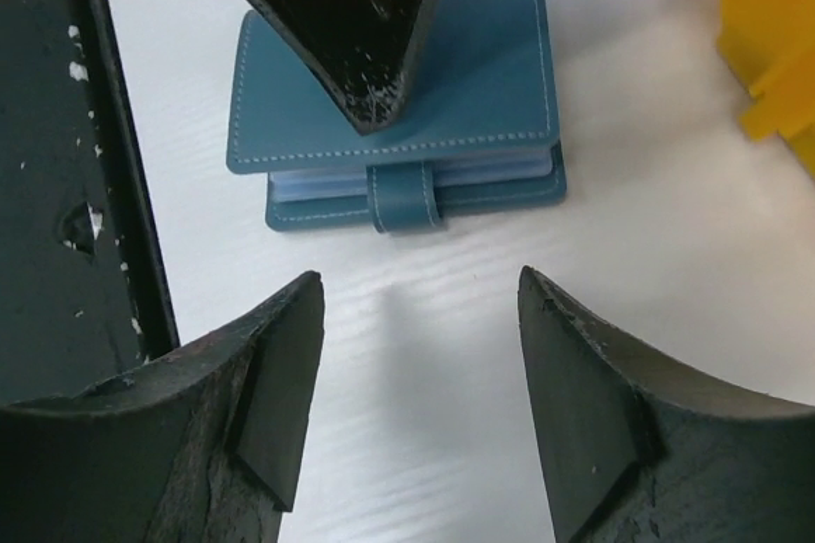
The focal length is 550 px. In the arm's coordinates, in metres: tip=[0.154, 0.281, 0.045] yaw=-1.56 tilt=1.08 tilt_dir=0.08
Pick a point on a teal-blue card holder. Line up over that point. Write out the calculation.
Teal-blue card holder: at (484, 97)
Where the gripper would land: (439, 293)
Error right in the image ≈ 0.018 m
Error up in the image ≈ 0.057 m
Image right, in the arm's axes = (cos(yaw), sin(yaw)) = (cos(-1.56), sin(-1.56)) = (0.011, -1.000)
Image up, in the arm's axes = (-sin(yaw), cos(yaw)) = (1.000, 0.011)
Move = error right × image right + error up × image up = 0.018 × (0.011, -1.000) + 0.057 × (1.000, 0.011) = (0.057, -0.017) m
Goal = tip + move = (0.154, 0.281) + (0.057, -0.017) = (0.211, 0.264) m
Distance to move = √(0.057² + (-0.017)²) = 0.059 m
Lined up before moving (within 0.02 m)? 0.059 ≥ 0.02, so no
